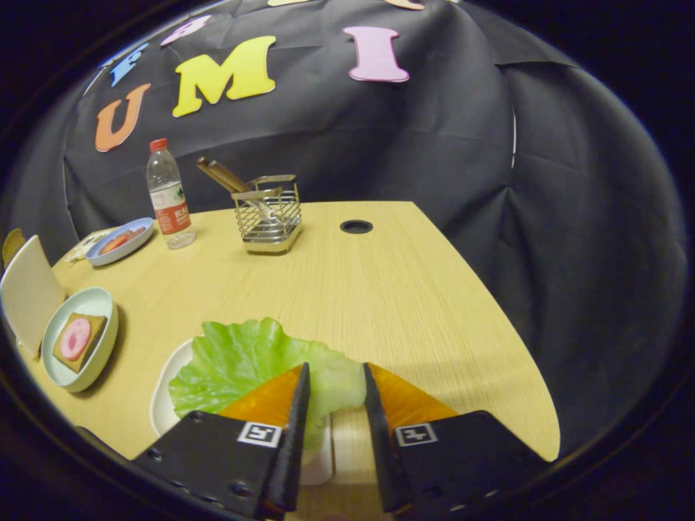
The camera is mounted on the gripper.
When point (187, 349) and point (462, 191) are compared by camera distance, the farther is point (462, 191).
From the viewpoint of this photo, point (416, 124) is 538 millimetres away.
The distance between the lens and point (499, 354) is 168 millimetres.
